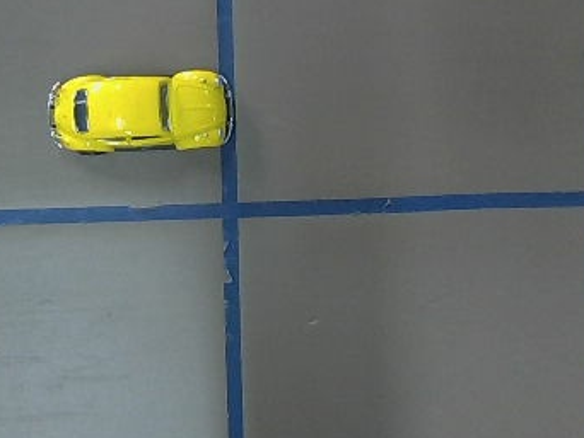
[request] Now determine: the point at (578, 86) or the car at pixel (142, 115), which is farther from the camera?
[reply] the point at (578, 86)
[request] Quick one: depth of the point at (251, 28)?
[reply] 50.4 cm
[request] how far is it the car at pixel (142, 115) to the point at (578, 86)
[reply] 27.8 cm
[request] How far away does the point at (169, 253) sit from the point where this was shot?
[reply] 50.1 cm
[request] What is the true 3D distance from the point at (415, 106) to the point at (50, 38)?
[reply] 23.6 cm
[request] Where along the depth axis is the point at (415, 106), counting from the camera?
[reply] 51.8 cm
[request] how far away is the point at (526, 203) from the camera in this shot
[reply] 52.8 cm
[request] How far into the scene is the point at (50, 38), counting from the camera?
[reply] 48.9 cm
